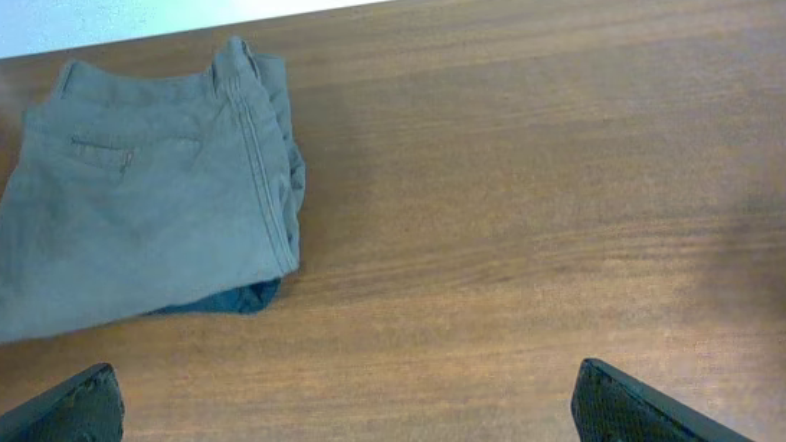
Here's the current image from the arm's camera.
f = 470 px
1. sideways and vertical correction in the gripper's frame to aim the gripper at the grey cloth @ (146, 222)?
Move the gripper 16.0 centimetres to the left and 8.9 centimetres down.
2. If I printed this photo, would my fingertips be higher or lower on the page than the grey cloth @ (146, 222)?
In the photo, the fingertips appear lower than the grey cloth @ (146, 222).
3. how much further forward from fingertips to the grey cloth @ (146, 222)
Estimated 25.5 centimetres.
